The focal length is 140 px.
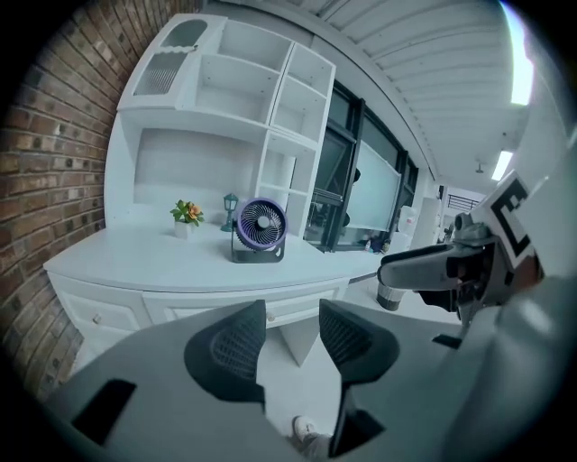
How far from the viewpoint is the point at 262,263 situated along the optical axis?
408 mm

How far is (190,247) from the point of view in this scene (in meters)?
0.391

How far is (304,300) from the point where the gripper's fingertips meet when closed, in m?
0.323

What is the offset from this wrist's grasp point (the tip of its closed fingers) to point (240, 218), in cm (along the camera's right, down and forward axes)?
(-14.3, -8.9, 23.8)

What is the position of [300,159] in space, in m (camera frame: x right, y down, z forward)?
(0.057, -0.444, 0.771)

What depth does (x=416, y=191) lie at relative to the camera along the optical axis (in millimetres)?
2791

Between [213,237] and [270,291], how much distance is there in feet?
1.160

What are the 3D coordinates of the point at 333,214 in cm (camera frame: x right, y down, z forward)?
(54.4, -23.4, 172.1)

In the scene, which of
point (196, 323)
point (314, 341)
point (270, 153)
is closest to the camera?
point (196, 323)

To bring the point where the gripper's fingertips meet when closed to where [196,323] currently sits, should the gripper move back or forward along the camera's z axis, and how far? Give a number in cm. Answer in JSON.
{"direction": "back", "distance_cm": 4.6}

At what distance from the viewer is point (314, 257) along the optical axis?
53.8cm

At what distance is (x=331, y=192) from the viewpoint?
1536mm

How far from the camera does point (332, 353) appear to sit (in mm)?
86

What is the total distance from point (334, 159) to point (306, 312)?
5.641 feet

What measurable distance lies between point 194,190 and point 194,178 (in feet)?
0.244

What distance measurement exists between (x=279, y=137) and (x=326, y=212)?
1.310 m

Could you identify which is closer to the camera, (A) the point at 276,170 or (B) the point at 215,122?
(B) the point at 215,122

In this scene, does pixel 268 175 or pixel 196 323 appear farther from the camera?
pixel 268 175

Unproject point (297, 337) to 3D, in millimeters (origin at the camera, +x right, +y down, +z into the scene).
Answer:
(35, 639, 706)

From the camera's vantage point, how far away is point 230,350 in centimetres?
6.3

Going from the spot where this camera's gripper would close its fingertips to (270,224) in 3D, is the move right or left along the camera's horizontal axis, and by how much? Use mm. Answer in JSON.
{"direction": "left", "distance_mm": 71}

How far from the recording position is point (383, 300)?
134.5 cm

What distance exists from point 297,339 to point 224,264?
0.701 meters

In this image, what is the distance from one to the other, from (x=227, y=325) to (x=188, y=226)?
0.489 m

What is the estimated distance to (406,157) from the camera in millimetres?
2129

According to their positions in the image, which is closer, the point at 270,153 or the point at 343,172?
the point at 270,153

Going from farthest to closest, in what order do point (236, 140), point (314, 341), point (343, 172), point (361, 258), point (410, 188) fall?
1. point (410, 188)
2. point (361, 258)
3. point (343, 172)
4. point (236, 140)
5. point (314, 341)
